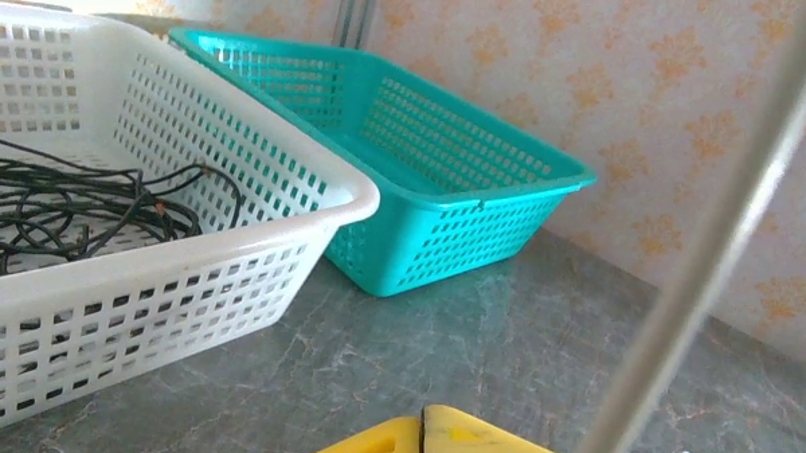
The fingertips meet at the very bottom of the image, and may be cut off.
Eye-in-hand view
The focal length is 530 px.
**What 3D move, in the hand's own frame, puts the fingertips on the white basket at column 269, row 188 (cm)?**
The hand-frame displacement from the fingertips to the white basket at column 269, row 188 is 10.7 cm left, 4.7 cm down and 25.8 cm forward.

